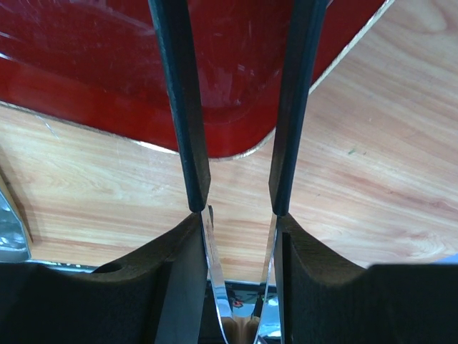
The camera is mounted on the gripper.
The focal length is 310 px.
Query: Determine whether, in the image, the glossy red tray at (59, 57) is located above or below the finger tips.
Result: above
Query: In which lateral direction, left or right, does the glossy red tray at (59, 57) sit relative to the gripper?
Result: left
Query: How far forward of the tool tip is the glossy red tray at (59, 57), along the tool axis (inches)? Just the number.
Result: 1.5
